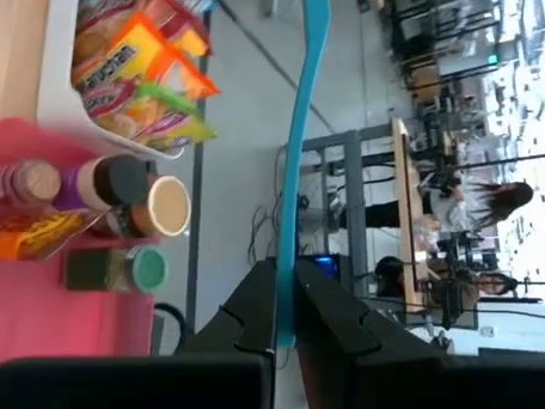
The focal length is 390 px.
Along the viewing direction, how far away is pixel [452, 35]? No need to be exact. Spell it out.
four hundred fifty-four centimetres
How far is pixel [51, 301] from where the picture was taken? No need to be exact. Spell it out.
thirty-six centimetres
camera to pixel [398, 346] distance pls
No need to be exact. Spell it out.
six centimetres
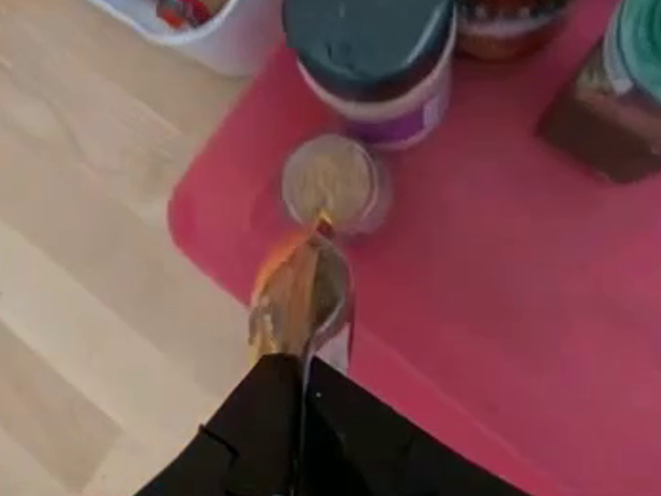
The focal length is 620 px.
Along the viewing direction, how far away is pixel [490, 65]? No need to be exact. Spell it out.
twenty-seven centimetres
How far is pixel [157, 462] from where the picture was taken? No need to be exact. Spell it out.
twenty-nine centimetres
camera to pixel [21, 231] distance pls
No need to be exact. Spell it out.
thirty-one centimetres
